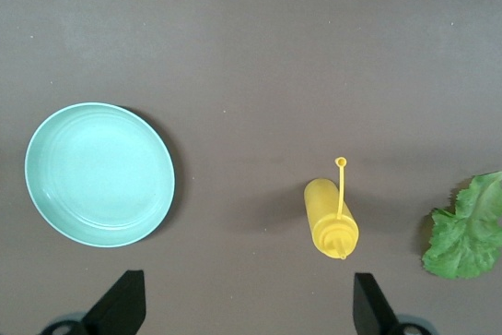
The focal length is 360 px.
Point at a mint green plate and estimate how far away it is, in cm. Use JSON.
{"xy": [100, 176], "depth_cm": 49.2}
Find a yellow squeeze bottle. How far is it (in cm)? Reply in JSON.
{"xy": [333, 227], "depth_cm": 35.4}
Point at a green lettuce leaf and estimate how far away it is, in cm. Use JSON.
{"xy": [467, 241], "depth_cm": 50.6}
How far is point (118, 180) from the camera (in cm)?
49.2
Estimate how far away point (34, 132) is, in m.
0.485
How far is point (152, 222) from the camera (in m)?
0.486
